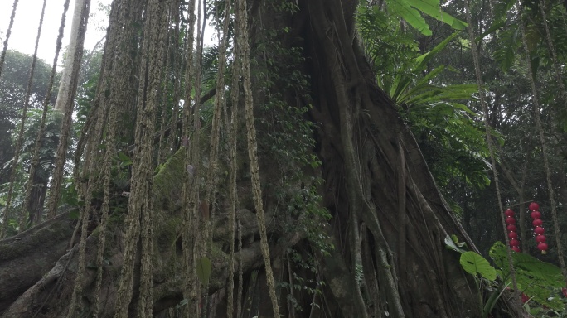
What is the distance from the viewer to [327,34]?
3.11m

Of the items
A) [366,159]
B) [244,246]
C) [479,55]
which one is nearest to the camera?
[244,246]

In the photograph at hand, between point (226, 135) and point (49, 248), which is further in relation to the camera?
point (226, 135)

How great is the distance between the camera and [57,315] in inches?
54.7

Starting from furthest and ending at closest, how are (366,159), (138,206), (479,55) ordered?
(479,55), (366,159), (138,206)

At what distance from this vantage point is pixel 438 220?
2.75m

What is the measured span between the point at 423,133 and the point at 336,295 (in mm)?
2007

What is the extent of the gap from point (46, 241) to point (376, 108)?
2.26m

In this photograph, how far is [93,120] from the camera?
214 centimetres

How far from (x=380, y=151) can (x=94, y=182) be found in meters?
1.96

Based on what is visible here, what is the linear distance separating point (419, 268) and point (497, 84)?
213 inches

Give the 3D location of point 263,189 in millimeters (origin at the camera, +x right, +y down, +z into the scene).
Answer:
(-111, 166, 2471)

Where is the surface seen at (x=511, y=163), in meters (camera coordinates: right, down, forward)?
(3.74, 0.07, 7.40)

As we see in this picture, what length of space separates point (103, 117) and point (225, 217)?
0.92 m

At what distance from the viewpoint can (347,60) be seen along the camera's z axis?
3.13 m

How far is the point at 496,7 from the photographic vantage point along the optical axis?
2.62m

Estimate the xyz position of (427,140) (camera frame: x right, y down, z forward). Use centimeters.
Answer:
(125, -16, 390)

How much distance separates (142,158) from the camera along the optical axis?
1145mm

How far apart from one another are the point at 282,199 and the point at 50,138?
4482 millimetres

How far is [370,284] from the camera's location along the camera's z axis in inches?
96.7

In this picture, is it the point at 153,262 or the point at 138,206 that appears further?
the point at 153,262

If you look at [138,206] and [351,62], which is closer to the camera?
[138,206]

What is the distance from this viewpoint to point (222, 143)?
7.70 ft
